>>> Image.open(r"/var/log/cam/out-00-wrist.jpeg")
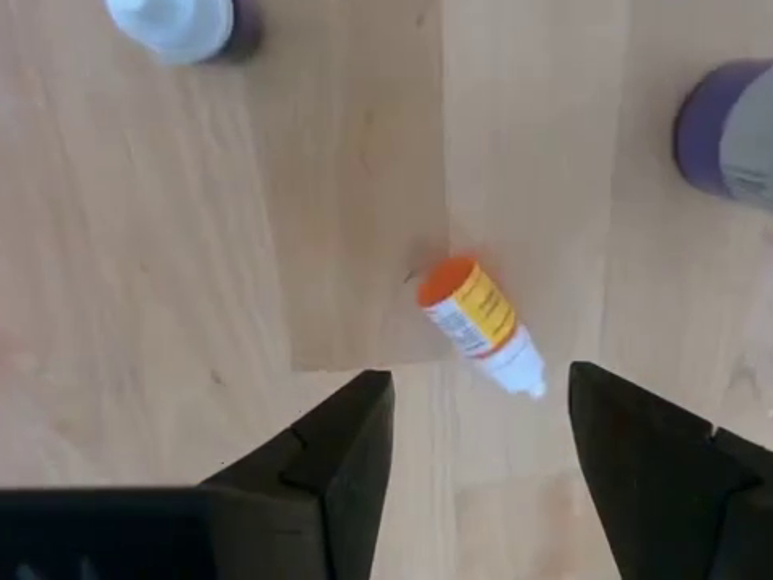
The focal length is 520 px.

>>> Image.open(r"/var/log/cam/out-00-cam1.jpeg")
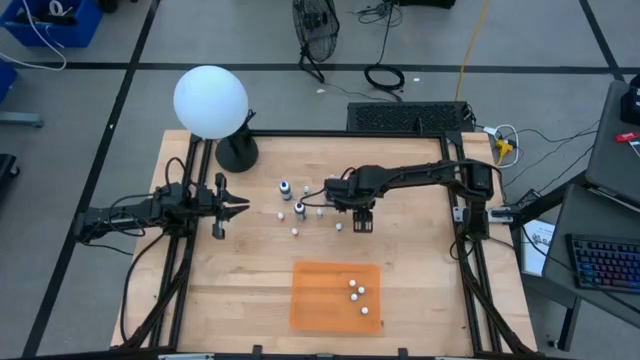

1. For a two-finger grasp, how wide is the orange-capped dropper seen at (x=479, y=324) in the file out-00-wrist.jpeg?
1.8 cm.
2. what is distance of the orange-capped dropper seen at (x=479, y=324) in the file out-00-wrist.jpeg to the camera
13.4 cm.
